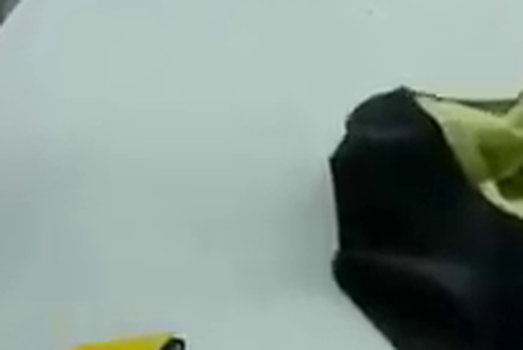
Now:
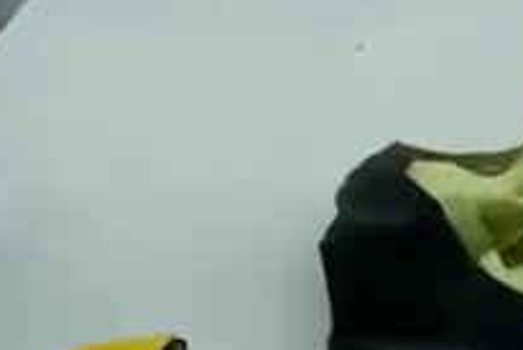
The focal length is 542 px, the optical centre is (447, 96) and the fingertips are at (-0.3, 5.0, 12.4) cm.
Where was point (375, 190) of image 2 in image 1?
[383, 116]
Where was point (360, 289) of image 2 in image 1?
[367, 204]
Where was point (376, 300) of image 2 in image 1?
[381, 214]
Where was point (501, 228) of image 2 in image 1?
[498, 159]
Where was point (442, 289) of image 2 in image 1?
[443, 210]
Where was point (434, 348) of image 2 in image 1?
[433, 262]
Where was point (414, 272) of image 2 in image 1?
[418, 190]
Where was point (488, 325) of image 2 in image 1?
[485, 246]
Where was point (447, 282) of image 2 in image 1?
[448, 203]
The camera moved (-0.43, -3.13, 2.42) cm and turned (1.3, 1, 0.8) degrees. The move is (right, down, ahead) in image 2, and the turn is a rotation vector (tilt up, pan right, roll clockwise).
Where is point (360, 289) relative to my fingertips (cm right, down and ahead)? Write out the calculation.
Match in image 1: (367, 204)
Lens distortion: too large to triangulate
Depth ~ 24.4 cm
Right of the camera ~ -4.1 cm
Down from the camera ~ 9.2 cm
Offset = (right, down, depth) - fingertips = (-4.1, 9.2, 24.4) - (-0.3, 5.0, 12.4) = (-3.8, 4.2, 12.0) cm
Would the fingertips close on that exact spot? no
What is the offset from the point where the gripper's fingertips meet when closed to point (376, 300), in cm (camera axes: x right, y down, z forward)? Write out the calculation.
Match in image 1: (381, 214)
Lens distortion: too large to triangulate
Depth ~ 24.6 cm
Right of the camera ~ -3.4 cm
Down from the camera ~ 9.8 cm
Offset = (right, down, depth) - fingertips = (-3.4, 9.8, 24.6) - (-0.3, 5.0, 12.4) = (-3.1, 4.8, 12.2) cm
Would the fingertips close on that exact spot? no
